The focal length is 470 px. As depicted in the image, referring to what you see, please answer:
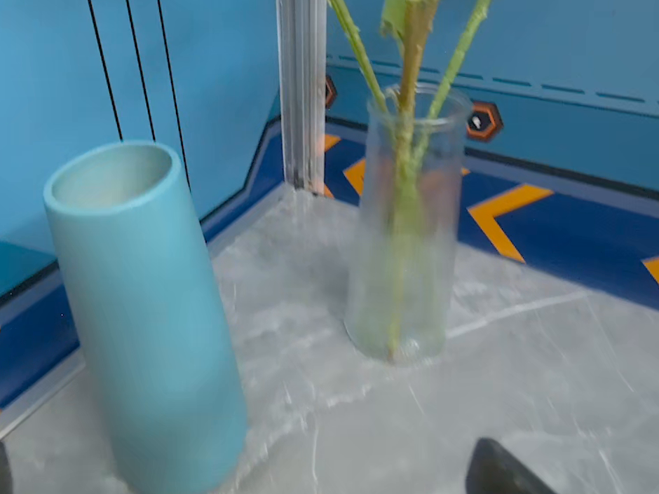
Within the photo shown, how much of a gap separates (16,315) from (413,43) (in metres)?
0.366

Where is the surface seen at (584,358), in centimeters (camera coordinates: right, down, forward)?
(19.9, 8.1, 44.0)

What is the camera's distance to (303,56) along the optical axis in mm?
572

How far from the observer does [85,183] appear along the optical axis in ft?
0.763

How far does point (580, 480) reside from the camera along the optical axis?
362 millimetres

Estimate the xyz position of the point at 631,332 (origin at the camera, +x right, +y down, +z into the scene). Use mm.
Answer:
(247, 64, 463)

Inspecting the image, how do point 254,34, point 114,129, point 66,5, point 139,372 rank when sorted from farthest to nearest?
point 254,34 > point 114,129 > point 66,5 > point 139,372

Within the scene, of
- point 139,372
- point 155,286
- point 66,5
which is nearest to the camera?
point 155,286

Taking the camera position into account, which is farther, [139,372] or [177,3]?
[177,3]

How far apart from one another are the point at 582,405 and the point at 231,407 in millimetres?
265

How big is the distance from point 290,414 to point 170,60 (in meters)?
0.319

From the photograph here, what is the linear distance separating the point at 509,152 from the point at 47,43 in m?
0.463

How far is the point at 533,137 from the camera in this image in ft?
1.713

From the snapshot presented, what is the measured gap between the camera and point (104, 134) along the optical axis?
15.23 inches

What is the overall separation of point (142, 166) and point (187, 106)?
24.3cm

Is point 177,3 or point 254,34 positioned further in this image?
point 254,34

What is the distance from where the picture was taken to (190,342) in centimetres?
26.1

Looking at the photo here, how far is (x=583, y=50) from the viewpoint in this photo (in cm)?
46.0

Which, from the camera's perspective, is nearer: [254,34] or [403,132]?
[403,132]

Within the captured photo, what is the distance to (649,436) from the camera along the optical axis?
1.280ft

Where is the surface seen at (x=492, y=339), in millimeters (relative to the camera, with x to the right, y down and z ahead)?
(134, 72, 449)

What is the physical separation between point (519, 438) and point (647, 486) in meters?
0.072

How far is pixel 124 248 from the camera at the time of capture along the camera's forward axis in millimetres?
210
